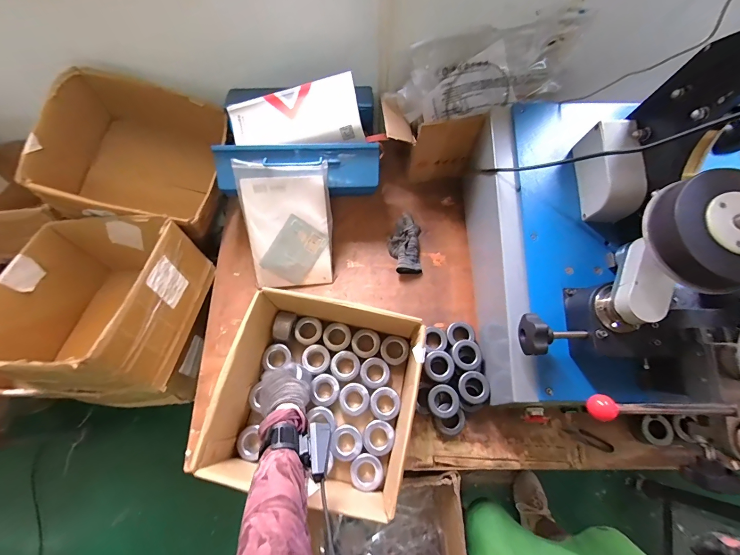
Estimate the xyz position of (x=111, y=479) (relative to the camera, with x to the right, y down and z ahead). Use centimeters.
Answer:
(-104.8, 81.9, 134.0)

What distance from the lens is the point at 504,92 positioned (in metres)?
0.713

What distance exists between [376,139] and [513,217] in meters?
0.332

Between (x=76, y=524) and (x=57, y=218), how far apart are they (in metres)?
1.277

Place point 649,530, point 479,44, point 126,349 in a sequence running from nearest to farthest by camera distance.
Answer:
point 126,349 → point 479,44 → point 649,530

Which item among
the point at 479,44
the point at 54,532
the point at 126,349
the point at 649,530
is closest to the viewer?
the point at 126,349

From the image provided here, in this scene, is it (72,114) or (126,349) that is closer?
(126,349)

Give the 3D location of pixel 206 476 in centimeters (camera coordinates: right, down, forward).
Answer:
(-24.5, 29.8, 49.5)

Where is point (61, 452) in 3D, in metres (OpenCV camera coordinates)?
(-1.185, 0.672, 1.268)

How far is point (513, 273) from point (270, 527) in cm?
50.5

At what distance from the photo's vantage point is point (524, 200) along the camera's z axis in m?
0.611

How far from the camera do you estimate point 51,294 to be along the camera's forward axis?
2.378ft

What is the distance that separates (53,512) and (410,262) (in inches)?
64.48

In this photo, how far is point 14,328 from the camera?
66.1 cm

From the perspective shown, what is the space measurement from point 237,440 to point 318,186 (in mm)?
535

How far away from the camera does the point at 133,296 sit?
58.9cm

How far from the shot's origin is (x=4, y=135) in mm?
947

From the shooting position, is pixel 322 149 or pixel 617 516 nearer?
pixel 322 149

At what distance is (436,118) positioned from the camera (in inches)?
28.16

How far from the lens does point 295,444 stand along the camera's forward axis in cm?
43.0

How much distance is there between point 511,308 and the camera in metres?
0.572

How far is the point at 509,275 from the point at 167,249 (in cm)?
65.5

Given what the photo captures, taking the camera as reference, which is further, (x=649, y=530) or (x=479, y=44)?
(x=649, y=530)
